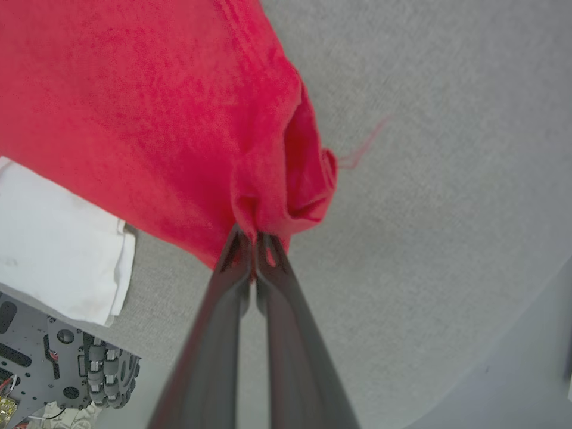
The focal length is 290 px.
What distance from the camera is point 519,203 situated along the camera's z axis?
23.1 centimetres

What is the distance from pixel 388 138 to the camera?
19.1 cm

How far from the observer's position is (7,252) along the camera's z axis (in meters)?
0.17

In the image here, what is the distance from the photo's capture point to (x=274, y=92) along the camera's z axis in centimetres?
14.7

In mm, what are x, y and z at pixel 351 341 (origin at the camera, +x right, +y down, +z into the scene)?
(49, 97, 230)

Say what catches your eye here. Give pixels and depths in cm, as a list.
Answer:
- garment (108,107): 13.9 cm

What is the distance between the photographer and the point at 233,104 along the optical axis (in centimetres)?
14.9

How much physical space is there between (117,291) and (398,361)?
22.2cm

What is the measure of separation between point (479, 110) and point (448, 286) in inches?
4.95

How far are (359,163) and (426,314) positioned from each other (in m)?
0.13

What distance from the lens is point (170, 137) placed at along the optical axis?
5.89 inches

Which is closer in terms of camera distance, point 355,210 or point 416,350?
point 355,210

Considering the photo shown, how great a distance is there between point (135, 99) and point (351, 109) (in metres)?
0.12

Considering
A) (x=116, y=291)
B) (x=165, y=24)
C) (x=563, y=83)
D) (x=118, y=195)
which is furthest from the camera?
(x=563, y=83)

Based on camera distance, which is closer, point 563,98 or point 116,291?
point 116,291

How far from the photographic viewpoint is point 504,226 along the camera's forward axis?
0.23 metres

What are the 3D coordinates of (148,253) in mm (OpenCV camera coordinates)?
(-90, 25, 180)

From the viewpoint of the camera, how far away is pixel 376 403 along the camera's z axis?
9.99 inches
